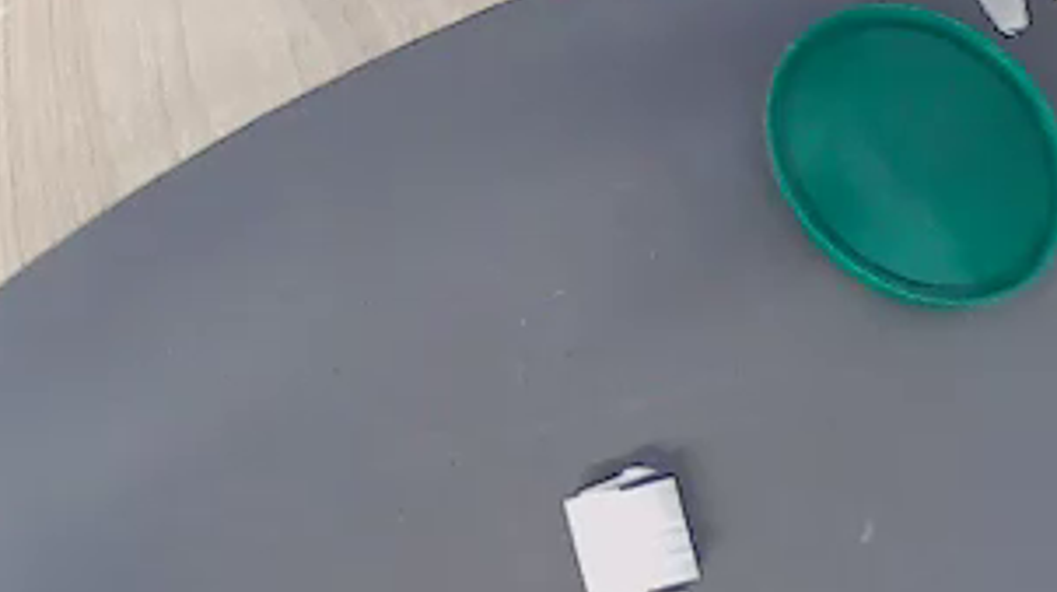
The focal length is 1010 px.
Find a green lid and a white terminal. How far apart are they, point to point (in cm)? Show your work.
Green lid: pixel (918, 155), depth ≈ 24.2 cm
White terminal: pixel (631, 537), depth ≈ 21.3 cm
Difference in the image plane ≈ 11.9 cm
Depth difference = 24.2 − 21.3 = 2.9 cm
Total distance = √(difference in the image plane² + depth difference²) = √(11.9² + 2.9²) = 12.2 cm
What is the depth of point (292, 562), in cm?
22.0
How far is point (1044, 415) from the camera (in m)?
0.231
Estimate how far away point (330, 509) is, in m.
0.223
